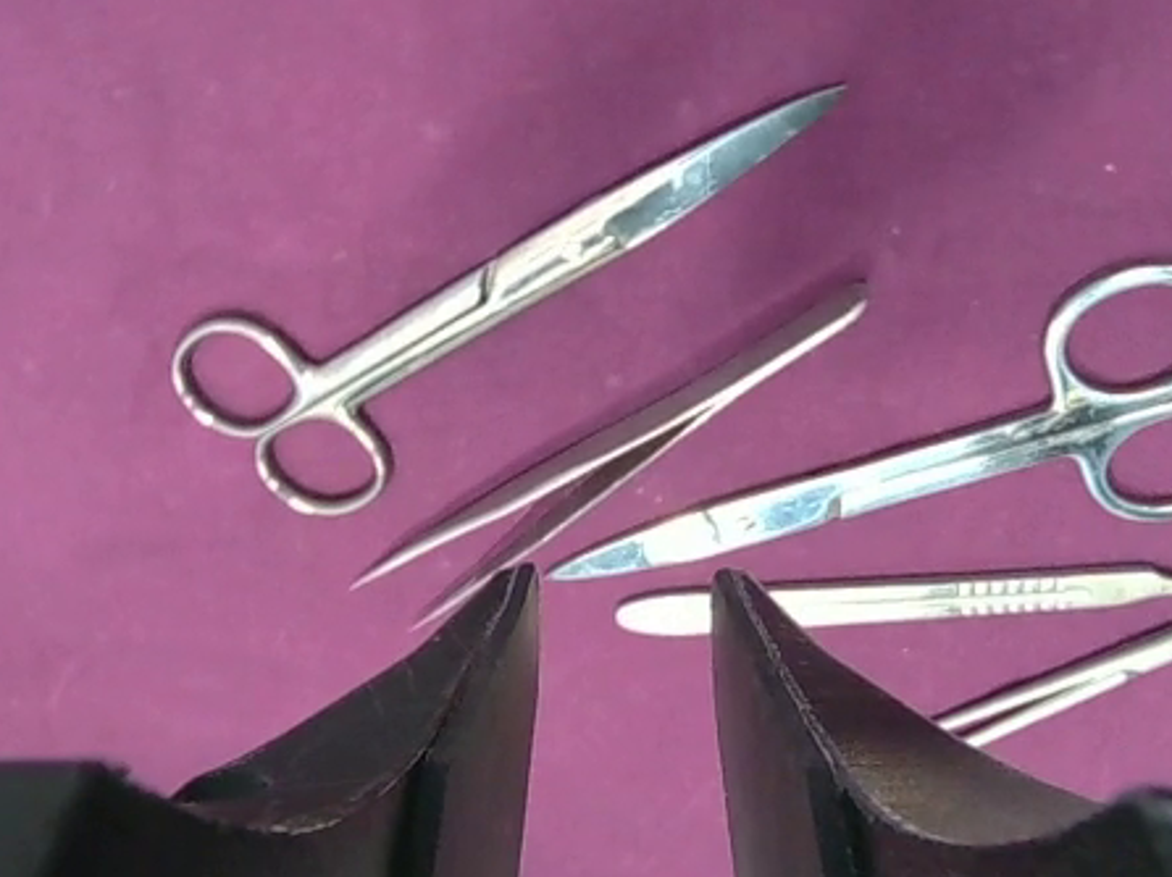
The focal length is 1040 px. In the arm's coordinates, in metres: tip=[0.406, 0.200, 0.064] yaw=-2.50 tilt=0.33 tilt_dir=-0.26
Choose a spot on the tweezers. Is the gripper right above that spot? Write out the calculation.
Tweezers: at (587, 471)
Spot straight below the gripper: (680, 421)
Gap right in the picture ≈ -0.018 m
Gap up in the picture ≈ -0.016 m
Picture right, in the arm's axes = (cos(yaw), sin(yaw)) = (cos(-2.50), sin(-2.50)) = (-0.801, -0.598)
Picture up, in the arm's axes = (-sin(yaw), cos(yaw)) = (0.598, -0.801)
Move = gap right × picture right + gap up × picture up = -0.018 × (-0.801, -0.598) + (-0.016) × (0.598, -0.801) = (0.005, 0.024) m
New position = tip + move = (0.406, 0.200) + (0.005, 0.024) = (0.411, 0.224) m
Length of the move = √(0.005² + 0.024²) = 0.025 m
Lined up (within 0.02 m)? 0.025 ≥ 0.02, so no
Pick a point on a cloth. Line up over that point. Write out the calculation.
Cloth: at (114, 87)
Spot straight below the gripper: (680, 421)
Gap right in the picture ≈ -0.094 m
Gap up in the picture ≈ 0.055 m
Picture right, in the arm's axes = (cos(yaw), sin(yaw)) = (cos(-2.50), sin(-2.50)) = (-0.801, -0.598)
Picture up, in the arm's axes = (-sin(yaw), cos(yaw)) = (0.598, -0.801)
Move = gap right × picture right + gap up × picture up = -0.094 × (-0.801, -0.598) + 0.055 × (0.598, -0.801) = (0.108, 0.012) m
New position = tip + move = (0.406, 0.200) + (0.108, 0.012) = (0.514, 0.212) m
Length of the move = √(0.108² + 0.012²) = 0.109 m
Lined up already (within 0.02 m)? 0.109 ≥ 0.02, so no
